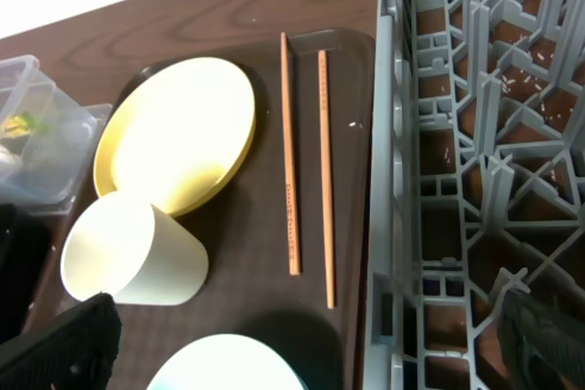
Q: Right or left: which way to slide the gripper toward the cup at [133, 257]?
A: left
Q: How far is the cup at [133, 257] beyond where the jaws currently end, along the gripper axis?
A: 135 millimeters
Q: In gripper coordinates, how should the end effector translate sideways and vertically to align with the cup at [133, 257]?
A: 109 millimeters to the left / 75 millimeters down
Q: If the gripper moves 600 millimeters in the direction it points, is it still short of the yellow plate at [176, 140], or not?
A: no
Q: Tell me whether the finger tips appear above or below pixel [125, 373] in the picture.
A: above
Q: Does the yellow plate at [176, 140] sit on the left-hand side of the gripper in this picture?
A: yes
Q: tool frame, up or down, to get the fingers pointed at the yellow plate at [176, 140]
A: down
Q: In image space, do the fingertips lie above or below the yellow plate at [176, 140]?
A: below
